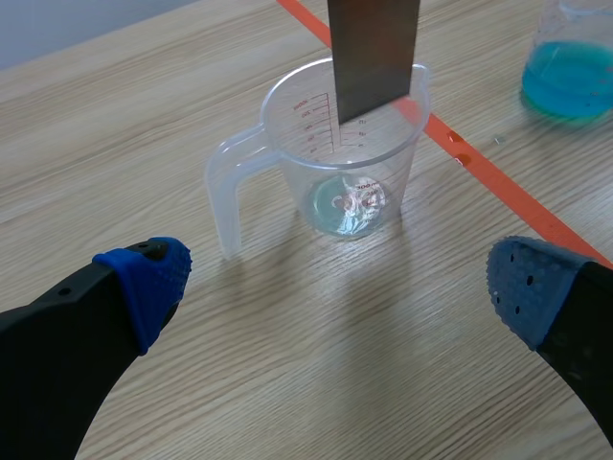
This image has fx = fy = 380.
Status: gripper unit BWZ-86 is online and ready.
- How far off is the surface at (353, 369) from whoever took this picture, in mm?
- Somewhere near 220 mm.
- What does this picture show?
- It shows a robot gripper with blue fingertips facing a clear measuring jug on a wooden-looking table, with a container of blue liquid nearby.
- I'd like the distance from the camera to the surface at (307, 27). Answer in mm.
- 426 mm from the camera.
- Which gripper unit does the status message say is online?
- BWZ-86
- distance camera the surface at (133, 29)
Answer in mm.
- That's 469 mm.
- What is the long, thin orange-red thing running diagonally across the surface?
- It looks like a strip of tape.
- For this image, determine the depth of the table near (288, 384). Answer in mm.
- It's 220 mm away.
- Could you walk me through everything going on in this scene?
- A clear plastic measuring jug with a handle stands on a light wood-grain surface, with a flat metallic piece hanging down in front of it or into it. Two black gripper fingers with blue textured tips reach in from the lower corners. A strip of orange-red tape runs across the surface, and a clear container of blue liquid sits at the upper right.
